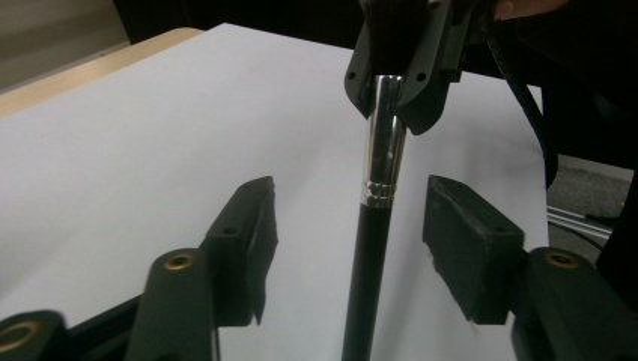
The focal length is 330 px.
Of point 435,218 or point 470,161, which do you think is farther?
point 470,161

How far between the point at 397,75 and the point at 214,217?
7.06 inches

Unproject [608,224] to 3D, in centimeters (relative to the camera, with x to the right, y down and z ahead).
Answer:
(92.7, 14.2, 103.6)

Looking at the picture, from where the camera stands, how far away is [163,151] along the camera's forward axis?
0.30 meters

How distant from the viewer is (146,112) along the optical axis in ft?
1.13

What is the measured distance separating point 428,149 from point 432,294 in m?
0.15

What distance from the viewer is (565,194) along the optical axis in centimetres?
117.6

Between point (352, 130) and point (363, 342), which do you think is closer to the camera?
point (363, 342)

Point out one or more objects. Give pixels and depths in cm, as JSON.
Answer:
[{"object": "brush handle", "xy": [373, 256], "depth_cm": 11.9}]

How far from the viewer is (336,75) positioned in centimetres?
42.6

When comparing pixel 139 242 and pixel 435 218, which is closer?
pixel 435 218

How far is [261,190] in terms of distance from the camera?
0.09 m

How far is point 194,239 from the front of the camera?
226mm

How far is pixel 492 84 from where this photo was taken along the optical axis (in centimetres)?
42.6

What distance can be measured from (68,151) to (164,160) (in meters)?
0.09

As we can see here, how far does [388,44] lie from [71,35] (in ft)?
5.84

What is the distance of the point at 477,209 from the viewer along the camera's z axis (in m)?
0.08

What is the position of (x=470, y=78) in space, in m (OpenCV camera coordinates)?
(0.202, -0.136, 0.435)
